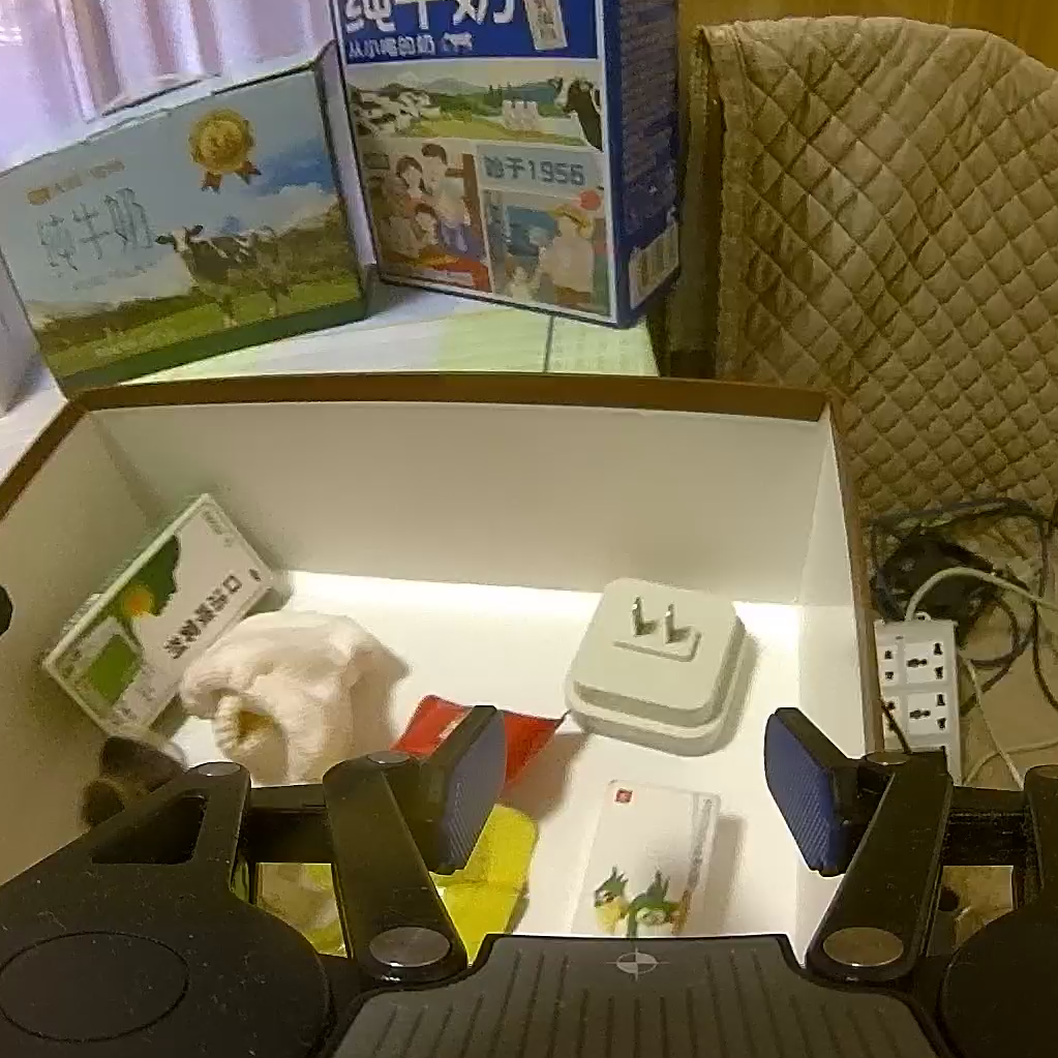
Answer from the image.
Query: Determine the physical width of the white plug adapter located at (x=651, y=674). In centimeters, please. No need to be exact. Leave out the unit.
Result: 6
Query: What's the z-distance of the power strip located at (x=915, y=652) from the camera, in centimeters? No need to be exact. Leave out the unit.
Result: 61
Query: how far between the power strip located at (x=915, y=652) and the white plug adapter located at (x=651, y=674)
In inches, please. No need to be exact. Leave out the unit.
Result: 15
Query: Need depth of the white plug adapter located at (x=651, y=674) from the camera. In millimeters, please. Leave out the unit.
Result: 292
